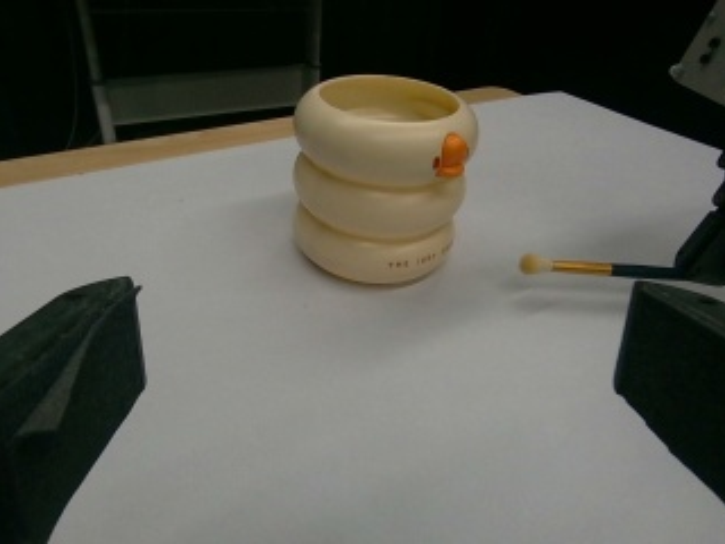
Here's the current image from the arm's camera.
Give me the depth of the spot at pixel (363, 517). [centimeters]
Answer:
Somewhere near 18.5 cm.
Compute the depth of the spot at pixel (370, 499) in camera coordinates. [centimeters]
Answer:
About 19.1 cm.
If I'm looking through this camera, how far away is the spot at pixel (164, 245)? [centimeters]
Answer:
Roughly 31.1 cm.
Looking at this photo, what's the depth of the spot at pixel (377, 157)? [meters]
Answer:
It's about 0.244 m away.
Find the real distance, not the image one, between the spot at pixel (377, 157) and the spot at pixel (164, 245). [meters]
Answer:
0.156 m or so.
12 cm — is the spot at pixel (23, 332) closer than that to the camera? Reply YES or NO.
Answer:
YES
